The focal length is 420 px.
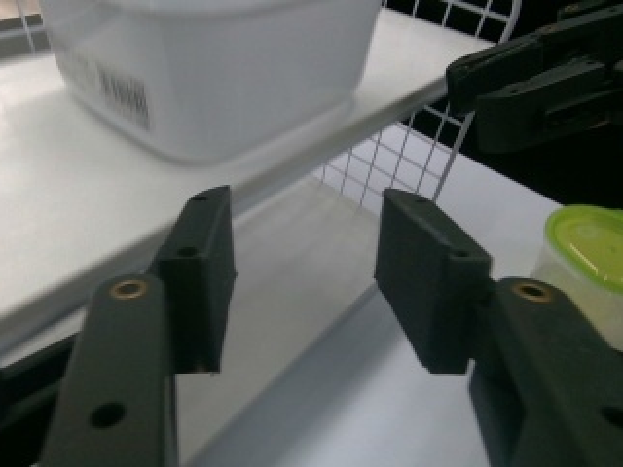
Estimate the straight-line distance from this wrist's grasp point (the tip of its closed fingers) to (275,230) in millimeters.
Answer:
290

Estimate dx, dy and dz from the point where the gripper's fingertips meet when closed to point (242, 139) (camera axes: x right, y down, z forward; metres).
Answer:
(-0.028, -0.038, 0.049)

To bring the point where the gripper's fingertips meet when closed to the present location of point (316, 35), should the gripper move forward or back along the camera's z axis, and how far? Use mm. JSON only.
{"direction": "forward", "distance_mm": 49}

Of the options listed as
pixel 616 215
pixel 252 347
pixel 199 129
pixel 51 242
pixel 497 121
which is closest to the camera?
pixel 51 242

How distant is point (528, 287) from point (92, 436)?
0.072 m

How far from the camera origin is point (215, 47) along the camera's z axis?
5.14 inches

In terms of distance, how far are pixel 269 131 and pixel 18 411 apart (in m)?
0.133

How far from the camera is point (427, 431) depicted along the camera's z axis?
11.93 inches

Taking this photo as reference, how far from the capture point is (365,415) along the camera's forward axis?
0.996ft

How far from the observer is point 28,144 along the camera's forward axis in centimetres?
15.5

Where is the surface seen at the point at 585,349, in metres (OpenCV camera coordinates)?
(0.039, 0.017, 0.063)

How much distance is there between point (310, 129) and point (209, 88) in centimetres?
5.8

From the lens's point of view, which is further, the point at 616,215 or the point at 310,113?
the point at 616,215

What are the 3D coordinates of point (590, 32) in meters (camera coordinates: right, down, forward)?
(0.122, -0.089, 0.195)

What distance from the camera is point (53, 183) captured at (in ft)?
0.461

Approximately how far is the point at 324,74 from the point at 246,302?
20.8 cm

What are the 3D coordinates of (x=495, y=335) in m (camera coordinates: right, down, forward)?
(0.031, 0.017, 0.074)

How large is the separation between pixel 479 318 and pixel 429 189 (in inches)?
17.02

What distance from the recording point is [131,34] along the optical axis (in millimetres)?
127

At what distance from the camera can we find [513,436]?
68mm

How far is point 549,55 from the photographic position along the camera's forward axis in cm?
20.5

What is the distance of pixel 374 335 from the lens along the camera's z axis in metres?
0.352

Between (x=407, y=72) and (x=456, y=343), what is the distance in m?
0.192

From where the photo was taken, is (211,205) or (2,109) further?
(2,109)

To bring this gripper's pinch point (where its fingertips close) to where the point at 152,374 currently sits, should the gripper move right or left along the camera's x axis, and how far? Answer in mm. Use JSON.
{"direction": "left", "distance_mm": 22}

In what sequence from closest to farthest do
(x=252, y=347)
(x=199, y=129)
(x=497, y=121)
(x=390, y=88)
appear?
1. (x=199, y=129)
2. (x=497, y=121)
3. (x=390, y=88)
4. (x=252, y=347)
